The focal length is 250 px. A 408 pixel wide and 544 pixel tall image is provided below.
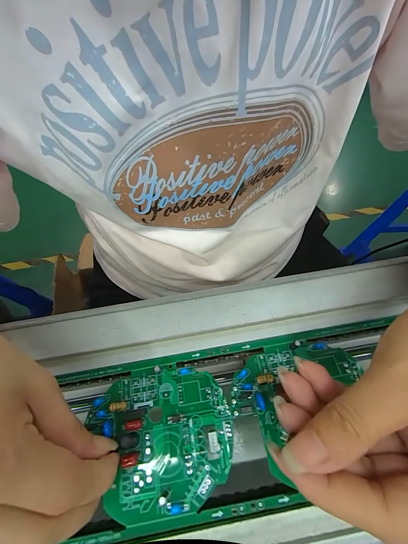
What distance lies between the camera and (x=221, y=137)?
0.16 metres

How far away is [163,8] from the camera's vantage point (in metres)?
0.12

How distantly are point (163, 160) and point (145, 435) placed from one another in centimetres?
18.8

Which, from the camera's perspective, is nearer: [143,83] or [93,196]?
[143,83]

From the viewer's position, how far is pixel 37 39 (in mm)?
122

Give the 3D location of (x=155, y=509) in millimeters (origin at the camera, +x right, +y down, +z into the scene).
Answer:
(-28, 139, 144)

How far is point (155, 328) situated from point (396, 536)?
0.505 ft

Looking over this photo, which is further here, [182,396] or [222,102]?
[182,396]

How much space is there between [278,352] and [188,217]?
13.5 centimetres

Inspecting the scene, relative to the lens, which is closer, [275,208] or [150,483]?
[150,483]

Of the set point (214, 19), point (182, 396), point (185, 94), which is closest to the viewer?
point (214, 19)

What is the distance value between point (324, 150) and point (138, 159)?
14.4 centimetres

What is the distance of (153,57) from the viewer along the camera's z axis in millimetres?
129

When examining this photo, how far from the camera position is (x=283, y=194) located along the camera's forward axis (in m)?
0.23

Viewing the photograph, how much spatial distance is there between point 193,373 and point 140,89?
186mm

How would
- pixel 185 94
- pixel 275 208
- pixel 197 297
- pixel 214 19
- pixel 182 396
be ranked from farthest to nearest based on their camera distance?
pixel 275 208 → pixel 197 297 → pixel 182 396 → pixel 185 94 → pixel 214 19

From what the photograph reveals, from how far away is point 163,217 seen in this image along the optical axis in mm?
216

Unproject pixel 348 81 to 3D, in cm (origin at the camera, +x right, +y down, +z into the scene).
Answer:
(9.4, -12.4, 16.0)

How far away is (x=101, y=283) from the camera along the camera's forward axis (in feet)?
1.34

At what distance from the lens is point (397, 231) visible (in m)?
0.78

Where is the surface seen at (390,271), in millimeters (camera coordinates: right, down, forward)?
(157, 0, 207)

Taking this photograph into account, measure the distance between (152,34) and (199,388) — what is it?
211 mm

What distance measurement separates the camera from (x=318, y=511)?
136mm
